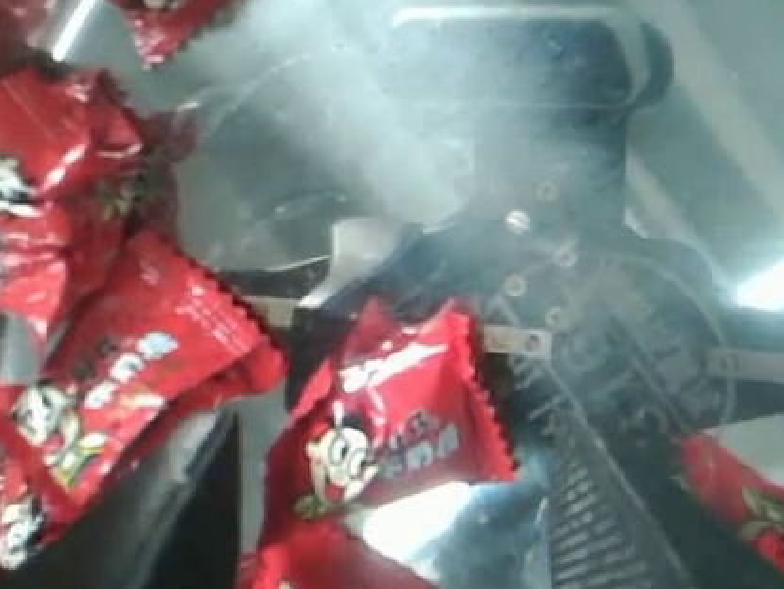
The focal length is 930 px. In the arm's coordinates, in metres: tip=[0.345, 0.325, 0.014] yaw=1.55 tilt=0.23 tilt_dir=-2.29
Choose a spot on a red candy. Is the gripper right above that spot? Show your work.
Red candy: pixel (390, 439)
Spot straight below the gripper: (413, 442)
Offset right in the picture ~ -0.003 m
Offset up in the picture ~ 0.000 m
Picture right, in the arm's axes = (cos(yaw), sin(yaw)) = (cos(1.55), sin(1.55)) = (0.021, 1.000)
Picture up, in the arm's axes = (-sin(yaw), cos(yaw)) = (-1.000, 0.021)
Move = offset right * picture right + offset up * picture up = -0.003 * (0.021, 1.000) + 0.000 * (-1.000, 0.021) = (0.000, -0.003) m
New position = tip + move = (0.345, 0.325) + (0.000, -0.003) = (0.345, 0.322) m
Distance to move = sqrt(0.000**2 + (-0.003)**2) = 0.003 m
Lined up (within 0.02 m)? 0.003 < 0.02, so yes
